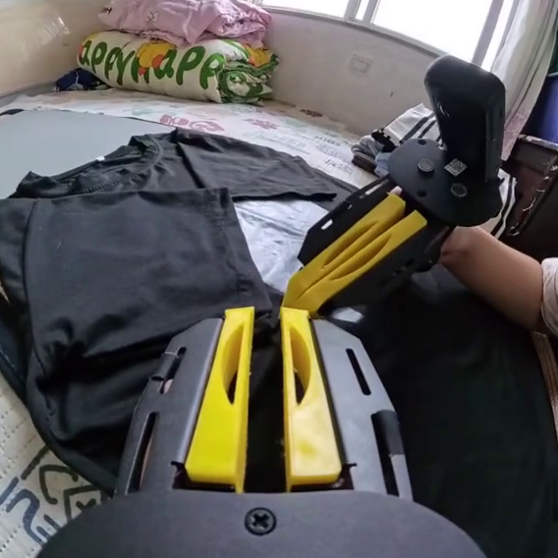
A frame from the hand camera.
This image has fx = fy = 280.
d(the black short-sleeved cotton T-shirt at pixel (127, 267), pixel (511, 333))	53 centimetres
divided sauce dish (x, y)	No divided sauce dish in view
